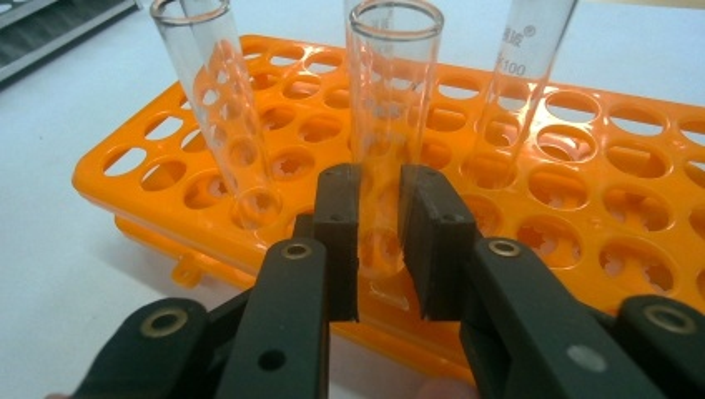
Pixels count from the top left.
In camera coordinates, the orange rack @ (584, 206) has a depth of 4.4 inches.
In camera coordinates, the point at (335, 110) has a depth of 6.1 inches.
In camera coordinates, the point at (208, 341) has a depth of 2.4 inches.
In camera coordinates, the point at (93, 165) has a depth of 5.7 inches.
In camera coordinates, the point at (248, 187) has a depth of 4.3 inches.
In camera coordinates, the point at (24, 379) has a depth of 5.6 inches.
